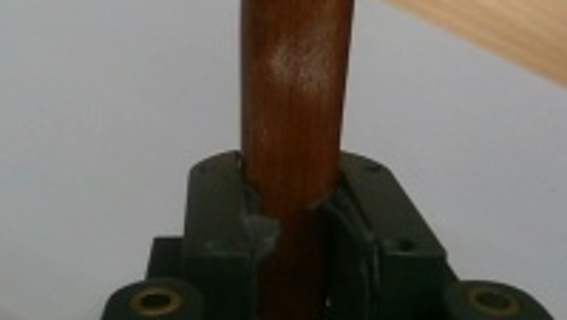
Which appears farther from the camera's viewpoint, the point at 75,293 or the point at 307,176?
the point at 75,293

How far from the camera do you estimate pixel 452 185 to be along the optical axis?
0.980ft

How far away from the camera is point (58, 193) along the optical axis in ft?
0.90

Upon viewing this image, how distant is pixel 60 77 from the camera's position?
0.29m

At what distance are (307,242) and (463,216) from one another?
0.22 metres

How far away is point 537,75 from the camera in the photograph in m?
0.32

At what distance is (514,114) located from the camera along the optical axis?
0.32 metres

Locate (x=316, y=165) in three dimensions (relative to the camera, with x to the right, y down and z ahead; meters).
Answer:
(0.004, 0.001, 0.089)

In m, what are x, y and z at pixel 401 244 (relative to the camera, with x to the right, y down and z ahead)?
(0.015, 0.011, 0.079)

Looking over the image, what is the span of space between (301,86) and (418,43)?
0.832 ft

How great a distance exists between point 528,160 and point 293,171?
0.811ft

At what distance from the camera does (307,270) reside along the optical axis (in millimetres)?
94

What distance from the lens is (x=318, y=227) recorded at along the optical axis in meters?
0.09

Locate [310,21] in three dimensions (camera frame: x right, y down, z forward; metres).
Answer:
(0.003, -0.018, 0.082)

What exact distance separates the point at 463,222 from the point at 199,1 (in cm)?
17.1

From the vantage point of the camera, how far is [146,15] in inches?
12.34

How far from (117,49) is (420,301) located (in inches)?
10.18

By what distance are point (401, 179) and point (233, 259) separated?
230mm

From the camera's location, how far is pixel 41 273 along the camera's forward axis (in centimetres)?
25.9

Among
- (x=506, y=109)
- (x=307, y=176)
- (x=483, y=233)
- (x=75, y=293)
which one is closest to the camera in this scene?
(x=307, y=176)

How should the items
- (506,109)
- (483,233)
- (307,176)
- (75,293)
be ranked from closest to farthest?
(307,176) < (75,293) < (483,233) < (506,109)

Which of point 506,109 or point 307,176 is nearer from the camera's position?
point 307,176
